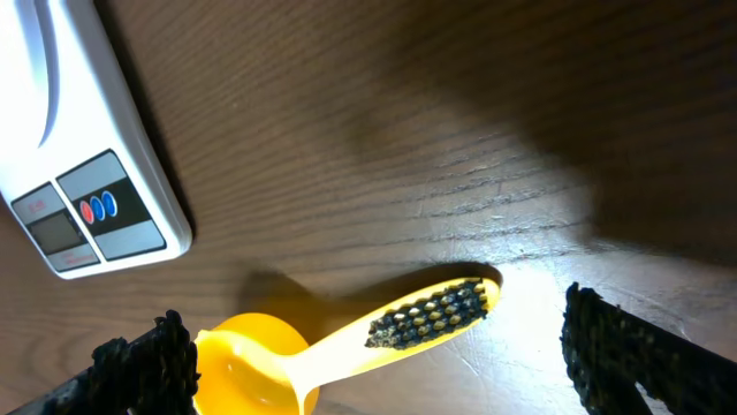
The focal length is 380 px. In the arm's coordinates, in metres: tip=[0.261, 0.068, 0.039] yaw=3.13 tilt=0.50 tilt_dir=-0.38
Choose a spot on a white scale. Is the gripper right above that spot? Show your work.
White scale: pixel (115, 173)
Where the gripper would land: (430, 266)
Gap right in the image ≈ -0.154 m
Gap up in the image ≈ 0.026 m
Image right, in the arm's axes = (cos(yaw), sin(yaw)) = (cos(3.13), sin(3.13)) = (-1.000, 0.012)
Image up, in the arm's axes = (-sin(yaw), cos(yaw)) = (-0.012, -1.000)
Move = gap right * image right + gap up * image up = -0.154 * (-1.000, 0.012) + 0.026 * (-0.012, -1.000) = (0.154, -0.028) m
New position = tip + move = (0.261, 0.068) + (0.154, -0.028) = (0.415, 0.040) m
Length of the move = sqrt(0.154^2 + (-0.028)^2) = 0.157 m
Lined up (within 0.02 m)? 0.157 >= 0.02, so no
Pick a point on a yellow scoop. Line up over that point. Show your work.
Yellow scoop: pixel (344, 357)
Where the gripper would land: (430, 266)
Gap right in the image ≈ -0.027 m
Gap up in the image ≈ -0.037 m
Image right, in the arm's axes = (cos(yaw), sin(yaw)) = (cos(3.13), sin(3.13)) = (-1.000, 0.012)
Image up, in the arm's axes = (-sin(yaw), cos(yaw)) = (-0.012, -1.000)
Move = gap right * image right + gap up * image up = -0.027 * (-1.000, 0.012) + (-0.037) * (-0.012, -1.000) = (0.027, 0.037) m
New position = tip + move = (0.261, 0.068) + (0.027, 0.037) = (0.288, 0.105) m
Length of the move = sqrt(0.027^2 + 0.037^2) = 0.046 m
Lined up before moving (within 0.02 m)? 0.046 >= 0.02, so no
